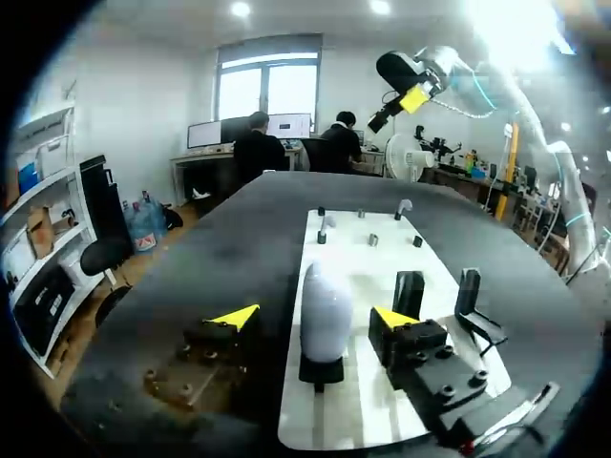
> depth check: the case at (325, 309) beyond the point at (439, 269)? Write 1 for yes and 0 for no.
0
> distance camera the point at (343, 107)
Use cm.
About 232.1cm from the camera.
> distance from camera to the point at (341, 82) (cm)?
It's about 216.6cm away.
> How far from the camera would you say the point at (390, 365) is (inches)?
It's roughly 2.6in from the lens.
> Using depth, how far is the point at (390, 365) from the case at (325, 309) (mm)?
About 39mm.
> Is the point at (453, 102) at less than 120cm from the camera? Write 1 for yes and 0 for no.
0
